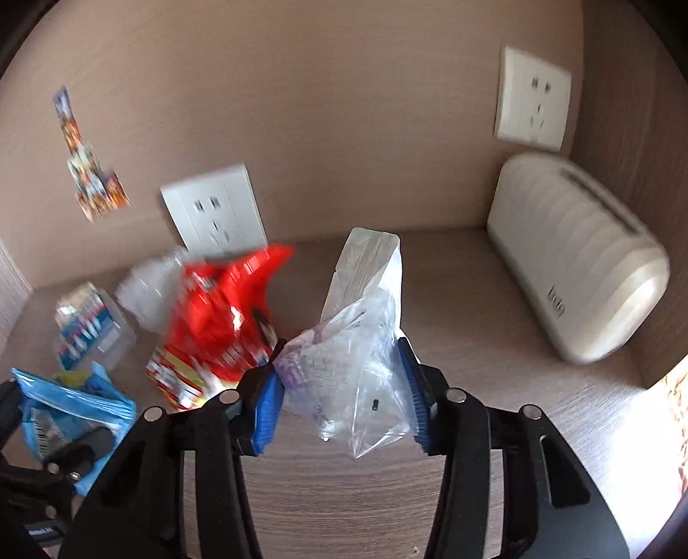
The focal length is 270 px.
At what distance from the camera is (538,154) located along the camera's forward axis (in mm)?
177

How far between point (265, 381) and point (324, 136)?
0.581ft

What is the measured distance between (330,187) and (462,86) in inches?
5.63

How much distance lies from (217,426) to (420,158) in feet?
0.732

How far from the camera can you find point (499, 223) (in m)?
0.209

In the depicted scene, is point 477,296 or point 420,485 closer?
point 420,485

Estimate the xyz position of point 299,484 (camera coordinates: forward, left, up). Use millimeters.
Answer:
(109, 23, -109)

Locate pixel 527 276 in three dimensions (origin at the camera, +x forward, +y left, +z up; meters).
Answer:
(0.173, -0.144, 0.003)

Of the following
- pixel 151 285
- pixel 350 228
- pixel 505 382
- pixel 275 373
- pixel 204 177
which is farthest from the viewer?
pixel 350 228

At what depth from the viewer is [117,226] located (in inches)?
8.44

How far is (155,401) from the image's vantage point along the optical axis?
0.460 feet

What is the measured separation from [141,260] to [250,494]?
28.2cm

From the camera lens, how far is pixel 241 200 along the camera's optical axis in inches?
8.28

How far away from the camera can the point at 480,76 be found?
143 millimetres

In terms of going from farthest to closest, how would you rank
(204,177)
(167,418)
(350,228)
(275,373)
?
(350,228) → (204,177) → (275,373) → (167,418)

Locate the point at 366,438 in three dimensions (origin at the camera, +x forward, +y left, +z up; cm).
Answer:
(8.3, -0.8, -5.7)

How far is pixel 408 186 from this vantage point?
219mm

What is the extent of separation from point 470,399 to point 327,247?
0.193m

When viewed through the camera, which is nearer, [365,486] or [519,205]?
[365,486]

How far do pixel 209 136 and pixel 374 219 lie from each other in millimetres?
165

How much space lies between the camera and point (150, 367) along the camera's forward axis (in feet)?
0.430

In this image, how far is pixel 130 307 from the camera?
163 mm

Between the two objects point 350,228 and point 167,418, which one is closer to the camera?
point 167,418
